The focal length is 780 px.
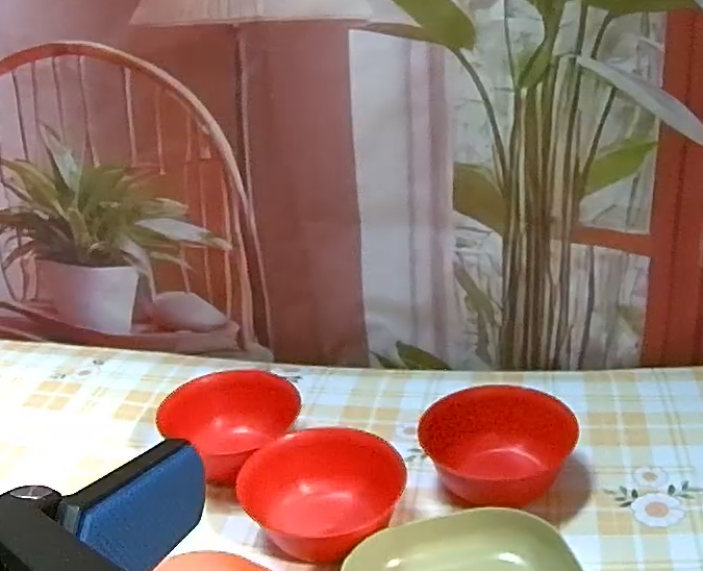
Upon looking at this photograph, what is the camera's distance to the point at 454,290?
797 millimetres

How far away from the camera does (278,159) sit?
2.557ft

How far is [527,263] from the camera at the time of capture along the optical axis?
2.495 feet

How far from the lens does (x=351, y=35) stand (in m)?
0.703

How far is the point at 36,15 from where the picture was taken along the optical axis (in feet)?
2.528

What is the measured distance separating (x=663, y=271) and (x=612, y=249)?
5.7 centimetres

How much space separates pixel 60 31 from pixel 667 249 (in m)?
0.672

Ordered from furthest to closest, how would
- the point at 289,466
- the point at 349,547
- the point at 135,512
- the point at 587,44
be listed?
the point at 587,44 → the point at 289,466 → the point at 349,547 → the point at 135,512

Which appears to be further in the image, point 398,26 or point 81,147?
point 81,147

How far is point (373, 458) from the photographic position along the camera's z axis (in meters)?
0.570

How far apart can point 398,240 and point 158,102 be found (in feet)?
0.945

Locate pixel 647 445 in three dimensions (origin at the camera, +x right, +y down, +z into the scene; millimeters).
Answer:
(243, 136, 608)

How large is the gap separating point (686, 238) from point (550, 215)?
137mm

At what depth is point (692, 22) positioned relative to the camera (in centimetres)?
61.8

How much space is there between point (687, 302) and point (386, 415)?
0.321 m

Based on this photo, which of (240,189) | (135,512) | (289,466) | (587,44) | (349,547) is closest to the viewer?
(135,512)

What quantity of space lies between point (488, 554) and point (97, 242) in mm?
584

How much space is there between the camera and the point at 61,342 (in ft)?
3.156

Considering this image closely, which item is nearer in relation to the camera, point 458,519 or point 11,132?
point 458,519

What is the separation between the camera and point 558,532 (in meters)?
0.531

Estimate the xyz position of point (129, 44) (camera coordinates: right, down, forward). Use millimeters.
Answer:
(-235, -245, 760)

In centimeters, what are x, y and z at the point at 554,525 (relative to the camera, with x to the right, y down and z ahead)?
(14.5, 17.7, 53.7)

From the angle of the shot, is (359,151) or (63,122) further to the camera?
(63,122)
